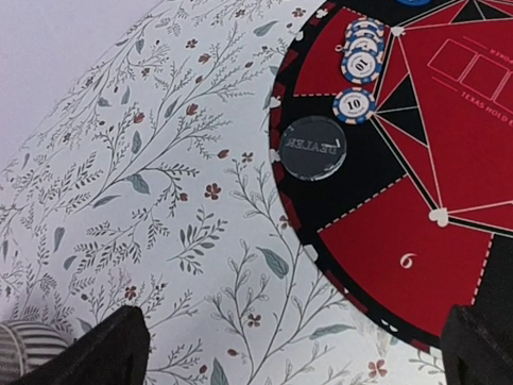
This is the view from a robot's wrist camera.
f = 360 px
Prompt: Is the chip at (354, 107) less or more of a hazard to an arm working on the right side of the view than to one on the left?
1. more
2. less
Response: 1

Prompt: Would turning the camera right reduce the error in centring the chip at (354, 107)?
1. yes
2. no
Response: 1

